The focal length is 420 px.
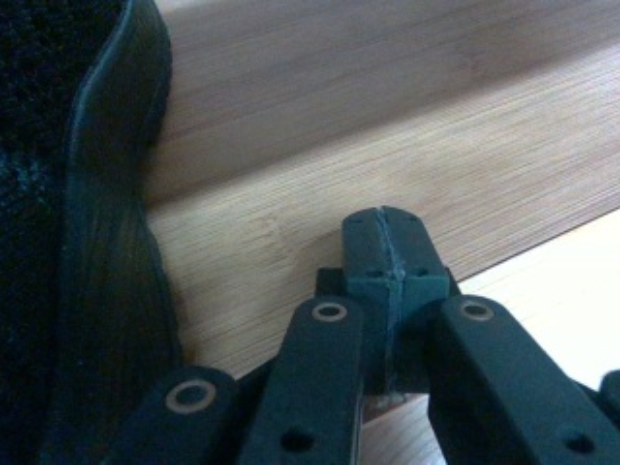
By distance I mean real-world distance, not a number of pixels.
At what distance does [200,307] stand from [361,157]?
0.066 meters

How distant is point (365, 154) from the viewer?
0.439 ft

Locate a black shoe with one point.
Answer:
(111, 241)

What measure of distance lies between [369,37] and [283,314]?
112mm

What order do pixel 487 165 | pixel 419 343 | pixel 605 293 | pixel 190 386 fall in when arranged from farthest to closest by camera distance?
pixel 487 165
pixel 605 293
pixel 419 343
pixel 190 386

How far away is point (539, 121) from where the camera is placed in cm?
13.4

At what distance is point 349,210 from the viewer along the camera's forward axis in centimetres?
12.4

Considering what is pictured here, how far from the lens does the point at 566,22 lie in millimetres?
155

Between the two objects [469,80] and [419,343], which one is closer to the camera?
[419,343]

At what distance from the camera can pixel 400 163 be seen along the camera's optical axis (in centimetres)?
13.1

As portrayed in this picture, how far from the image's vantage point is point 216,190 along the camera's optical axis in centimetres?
13.2

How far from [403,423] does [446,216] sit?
6.0 cm

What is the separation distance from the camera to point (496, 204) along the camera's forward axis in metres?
0.121

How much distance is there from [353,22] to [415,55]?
1.20 inches

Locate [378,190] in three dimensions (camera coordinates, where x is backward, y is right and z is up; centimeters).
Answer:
(-12.7, 2.1, 1.3)

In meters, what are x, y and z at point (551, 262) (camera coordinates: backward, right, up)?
(-0.111, 0.066, -0.008)

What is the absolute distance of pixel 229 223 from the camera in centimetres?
12.6

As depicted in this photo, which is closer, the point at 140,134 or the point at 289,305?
the point at 289,305
